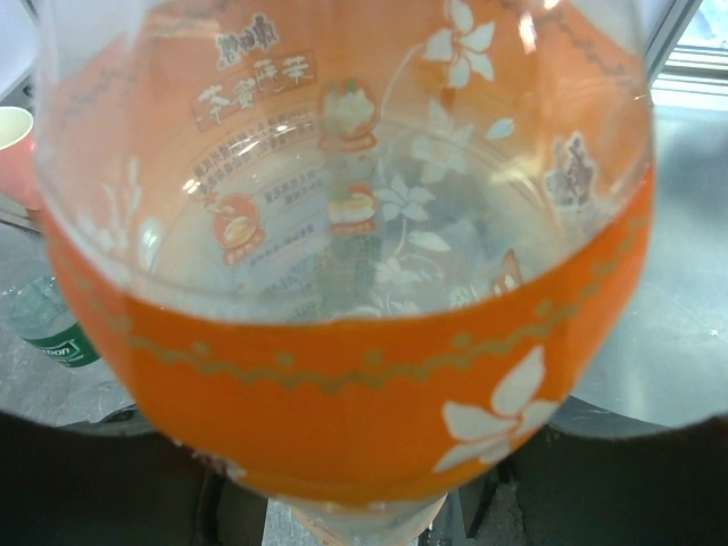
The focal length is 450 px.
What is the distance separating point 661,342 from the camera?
0.47 metres

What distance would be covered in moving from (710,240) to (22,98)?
1036 millimetres

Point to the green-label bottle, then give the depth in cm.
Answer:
[46,330], 34.2 cm

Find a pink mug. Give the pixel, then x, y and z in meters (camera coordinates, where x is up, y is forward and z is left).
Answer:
(13, 149), at (0.138, 0.483, 0.392)

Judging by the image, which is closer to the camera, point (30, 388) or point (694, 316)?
point (30, 388)

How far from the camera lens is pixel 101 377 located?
1.431ft

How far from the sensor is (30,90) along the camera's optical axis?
0.73 meters

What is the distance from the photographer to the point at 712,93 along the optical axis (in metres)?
0.72

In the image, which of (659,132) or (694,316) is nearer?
(694,316)

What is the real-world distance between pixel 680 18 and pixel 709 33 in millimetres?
237

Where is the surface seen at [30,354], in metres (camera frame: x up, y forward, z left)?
(-0.082, 0.455, 0.352)

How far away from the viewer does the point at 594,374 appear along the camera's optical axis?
17.76 inches

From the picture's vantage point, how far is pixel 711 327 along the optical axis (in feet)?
1.58

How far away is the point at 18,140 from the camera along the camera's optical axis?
1.586 ft

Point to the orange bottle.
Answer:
(342, 364)

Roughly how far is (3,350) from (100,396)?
0.411ft

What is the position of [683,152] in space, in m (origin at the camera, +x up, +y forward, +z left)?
(0.179, 0.646, -0.458)

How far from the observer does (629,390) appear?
44.2 centimetres

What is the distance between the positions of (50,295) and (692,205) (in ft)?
2.38
